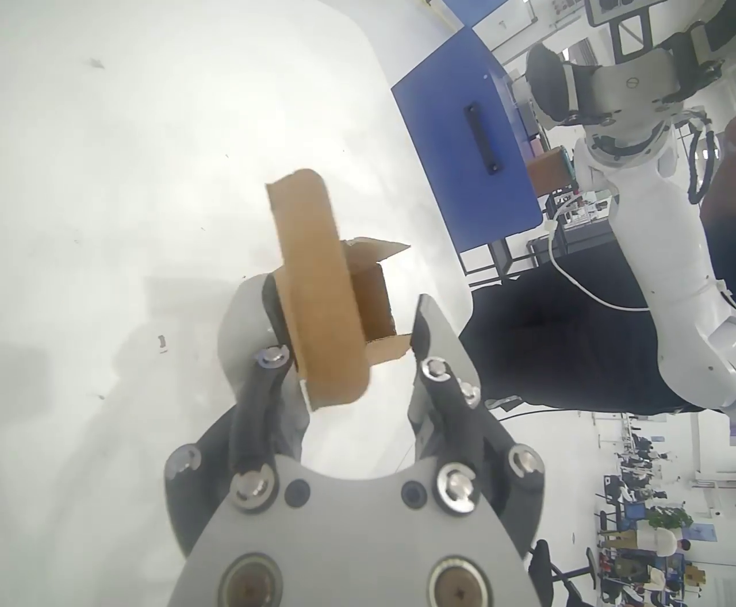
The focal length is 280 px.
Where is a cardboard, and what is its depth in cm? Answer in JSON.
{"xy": [330, 285], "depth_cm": 8.5}
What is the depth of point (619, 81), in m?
0.194
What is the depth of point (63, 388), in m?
0.138
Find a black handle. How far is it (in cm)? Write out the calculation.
Position in the image: (471, 110)
Edge pixels: (469, 104), (495, 173)
Size in the image = √((495 − 469)² + (173 − 104)²) = 74 px
Actual size ≈ 14.0 cm
Distance = focal length × actual size ÷ size in the image = 280 × 14.0 ÷ 74 = 53.0 cm
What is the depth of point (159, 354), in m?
0.175
